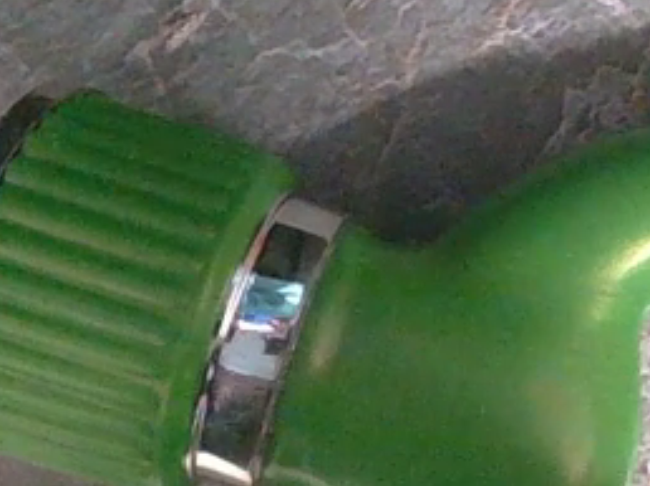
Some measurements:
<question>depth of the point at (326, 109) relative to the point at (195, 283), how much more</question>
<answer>0.030 meters.</answer>
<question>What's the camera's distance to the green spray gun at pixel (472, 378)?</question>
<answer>0.092 meters.</answer>
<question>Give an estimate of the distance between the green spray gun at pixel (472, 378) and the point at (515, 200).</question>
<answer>0.019 meters.</answer>
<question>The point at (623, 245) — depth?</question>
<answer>0.093 meters.</answer>
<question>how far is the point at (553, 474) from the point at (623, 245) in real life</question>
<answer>0.023 meters.</answer>
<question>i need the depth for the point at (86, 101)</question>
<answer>0.100 meters.</answer>
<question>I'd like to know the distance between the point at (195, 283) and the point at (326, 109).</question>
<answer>0.038 meters.</answer>
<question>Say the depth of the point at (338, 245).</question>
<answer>0.096 meters.</answer>
